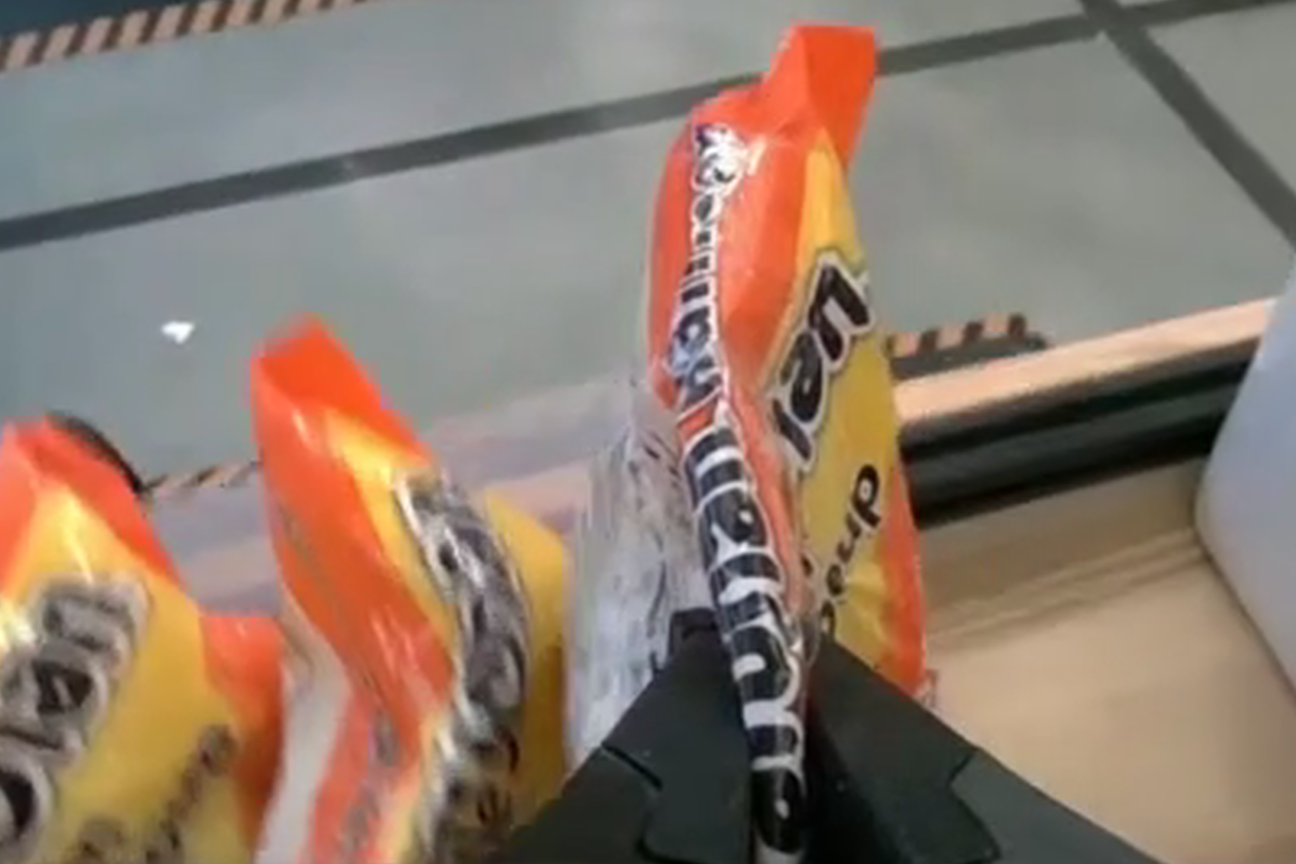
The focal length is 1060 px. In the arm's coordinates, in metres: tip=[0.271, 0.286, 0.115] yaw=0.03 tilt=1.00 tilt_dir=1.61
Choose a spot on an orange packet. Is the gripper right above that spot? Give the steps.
Orange packet: pixel (771, 378)
Where the gripper would land: (770, 667)
Offset right in the image ≈ 0.001 m
Offset up in the image ≈ 0.026 m
Image right, in the arm's axes = (cos(yaw), sin(yaw)) = (cos(0.03), sin(0.03)) = (1.000, 0.030)
Image up, in the arm's axes = (-sin(yaw), cos(yaw)) = (-0.030, 1.000)
Move = offset right * image right + offset up * image up = 0.001 * (1.000, 0.030) + 0.026 * (-0.030, 1.000) = (0.000, 0.026) m
New position = tip + move = (0.271, 0.286) + (0.000, 0.026) = (0.271, 0.312) m
Distance to move = sqrt(0.000^2 + 0.026^2) = 0.026 m
Lined up (within 0.02 m)? 0.026 >= 0.02, so no
